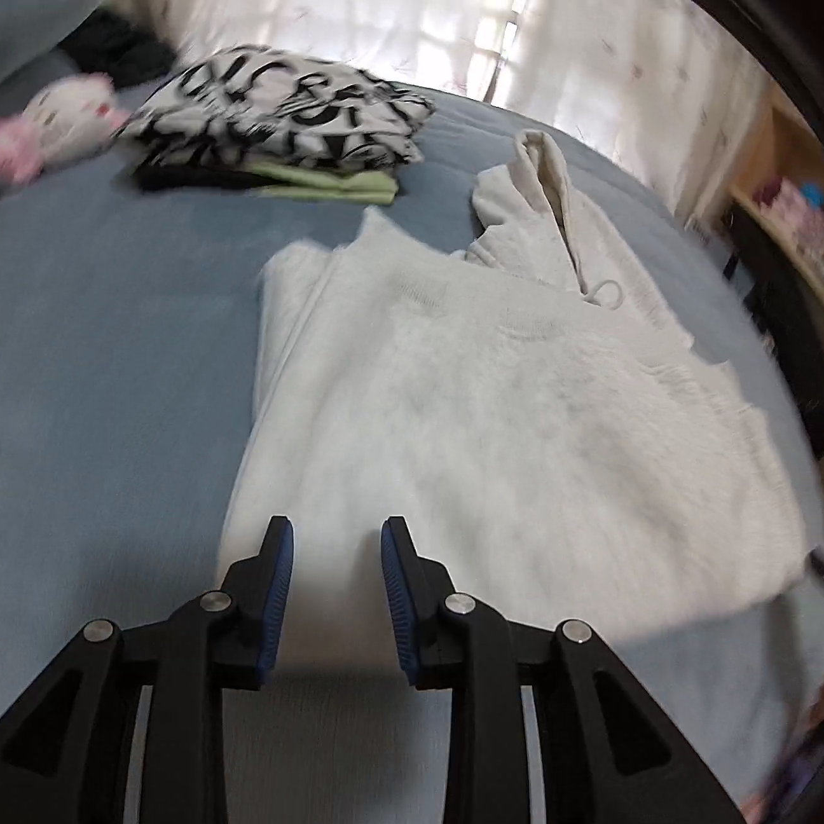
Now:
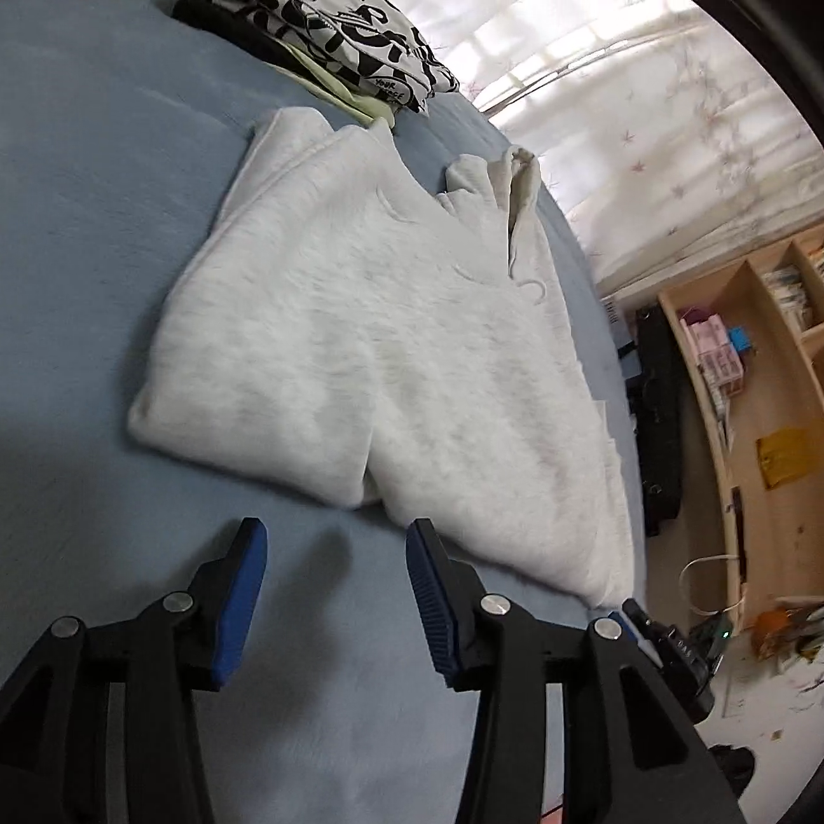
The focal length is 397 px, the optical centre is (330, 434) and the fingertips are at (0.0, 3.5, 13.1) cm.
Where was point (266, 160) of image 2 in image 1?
[271, 337]
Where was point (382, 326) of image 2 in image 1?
[440, 471]
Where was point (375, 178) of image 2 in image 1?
[381, 296]
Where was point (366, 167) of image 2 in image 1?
[364, 293]
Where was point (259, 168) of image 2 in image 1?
[270, 351]
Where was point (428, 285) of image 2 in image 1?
[485, 378]
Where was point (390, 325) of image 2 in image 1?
[450, 464]
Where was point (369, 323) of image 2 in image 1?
[425, 476]
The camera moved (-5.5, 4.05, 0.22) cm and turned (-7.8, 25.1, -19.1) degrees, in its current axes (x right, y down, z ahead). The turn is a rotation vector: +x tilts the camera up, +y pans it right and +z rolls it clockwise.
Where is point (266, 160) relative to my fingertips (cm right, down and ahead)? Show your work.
In image 1: (271, 337)
Lens distortion: too large to triangulate
Depth ≈ 16.9 cm
Right of the camera ≈ -3.4 cm
Down from the camera ≈ -14.3 cm
Offset = (right, down, depth) - fingertips = (-3.4, -14.3, 16.9) - (0.0, 3.5, 13.1) = (-3.4, -17.8, 3.8) cm
Between the fingers? no
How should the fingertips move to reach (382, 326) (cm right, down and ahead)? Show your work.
In image 1: (440, 471)
Lens distortion: small
With the camera's turn undone = (440, 471) rotated by (7.8, -25.1, 19.1) degrees = (257, 421)
Disparity in x = 257 - 382 = -125 px
Pixels from centre = 257 - 330 = -73 px
Depth = (focal length * move right - pixels from centre * move ahead) / disparity = (397 * (-5.5) - (-73) * 0.22) / (-125) = (-2183.5 - (-16.06)) / (-125) = -2167.44 / (-125) = 17.3 cm
Right of the camera = (x - centre x) * depth / focal length = (382 - 330) * 17.3 / 397 = 2.3 cm
Down from the camera = (y - centre y) * depth / focal length = (326 - 434) * 17.3 / 397 = -4.7 cm
Offset = (right, down, depth) - fingertips = (2.3, -4.7, 17.3) - (0.0, 3.5, 13.1) = (2.3, -8.2, 4.2) cm
Between the fingers? no
